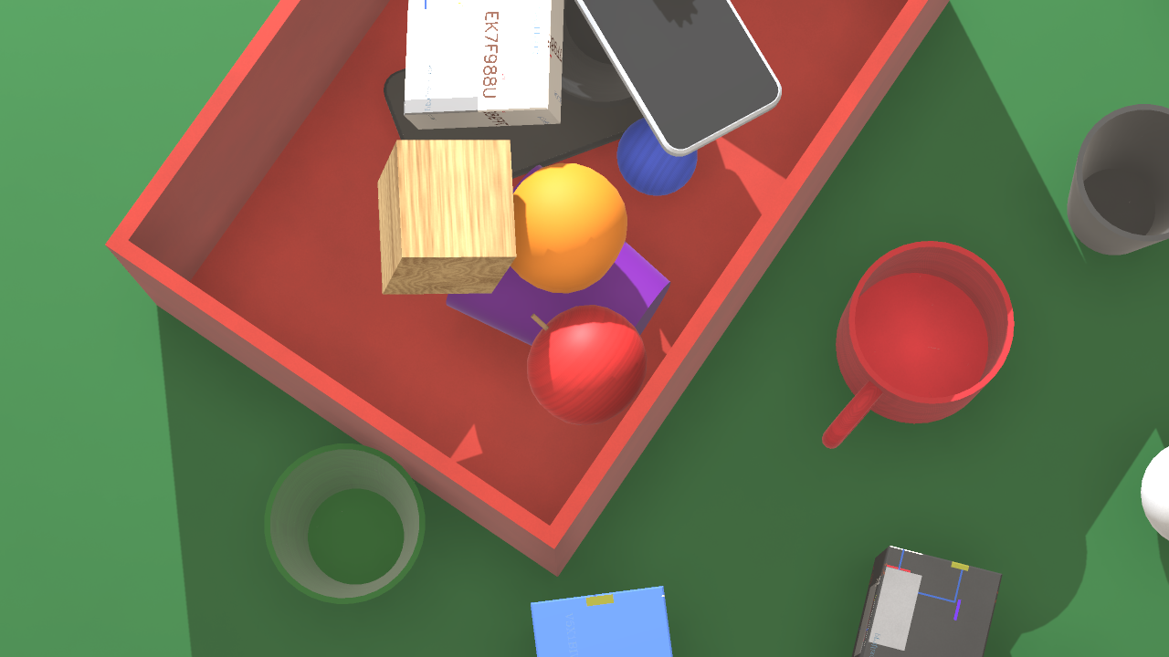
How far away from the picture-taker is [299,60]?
1.479 metres

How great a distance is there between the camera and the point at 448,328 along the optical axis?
5.091ft

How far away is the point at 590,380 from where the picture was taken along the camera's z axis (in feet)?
4.668

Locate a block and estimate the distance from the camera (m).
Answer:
[446,216], 1.391 m

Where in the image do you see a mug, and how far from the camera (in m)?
(921, 336), 1.550 m

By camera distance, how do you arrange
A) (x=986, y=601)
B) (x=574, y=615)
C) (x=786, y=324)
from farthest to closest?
(x=786, y=324)
(x=986, y=601)
(x=574, y=615)

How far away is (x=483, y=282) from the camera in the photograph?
4.724 ft

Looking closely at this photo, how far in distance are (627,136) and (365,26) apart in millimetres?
157

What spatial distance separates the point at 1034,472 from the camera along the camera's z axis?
1.542m

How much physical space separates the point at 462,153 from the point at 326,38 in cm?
14.4

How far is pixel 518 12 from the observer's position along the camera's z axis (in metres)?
1.431

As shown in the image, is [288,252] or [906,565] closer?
[906,565]

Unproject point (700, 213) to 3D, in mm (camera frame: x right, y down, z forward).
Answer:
(63, -62, 1562)

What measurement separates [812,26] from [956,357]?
19.7 centimetres

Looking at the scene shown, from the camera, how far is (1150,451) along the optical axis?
1544 millimetres

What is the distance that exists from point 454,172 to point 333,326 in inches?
7.33

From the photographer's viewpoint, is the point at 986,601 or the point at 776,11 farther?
the point at 776,11

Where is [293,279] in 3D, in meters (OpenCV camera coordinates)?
(-0.156, -0.026, 1.556)

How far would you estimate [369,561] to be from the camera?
1.530 meters
